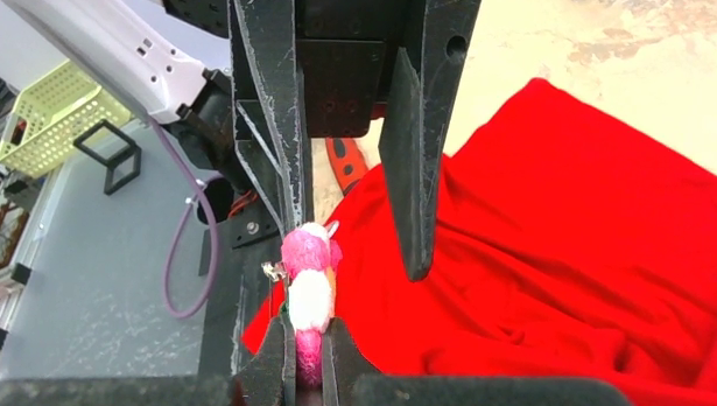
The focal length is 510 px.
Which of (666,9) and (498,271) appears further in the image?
(666,9)

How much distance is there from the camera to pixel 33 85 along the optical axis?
3.364ft

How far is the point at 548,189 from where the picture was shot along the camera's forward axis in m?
0.425

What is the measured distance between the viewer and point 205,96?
0.510m

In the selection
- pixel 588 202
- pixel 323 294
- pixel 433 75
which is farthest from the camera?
pixel 588 202

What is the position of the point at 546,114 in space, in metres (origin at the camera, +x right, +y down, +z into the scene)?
(0.167, -0.079, 0.465)

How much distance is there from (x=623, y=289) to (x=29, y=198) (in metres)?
1.351

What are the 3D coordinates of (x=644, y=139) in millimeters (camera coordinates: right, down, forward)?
(222, -50, 409)

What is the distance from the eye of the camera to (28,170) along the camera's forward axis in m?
0.967

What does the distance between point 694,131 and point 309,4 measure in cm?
34.4

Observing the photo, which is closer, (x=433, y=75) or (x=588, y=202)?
(x=433, y=75)

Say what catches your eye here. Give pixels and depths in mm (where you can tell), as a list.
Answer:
- shirt [609,259]: 371 mm
- brooch [273,272]

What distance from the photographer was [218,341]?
503 millimetres

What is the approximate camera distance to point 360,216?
0.494 m

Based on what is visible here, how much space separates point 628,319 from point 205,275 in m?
0.416

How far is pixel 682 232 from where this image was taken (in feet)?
1.174

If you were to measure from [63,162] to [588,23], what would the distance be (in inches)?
36.85

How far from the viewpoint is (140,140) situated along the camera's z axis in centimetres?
83.8
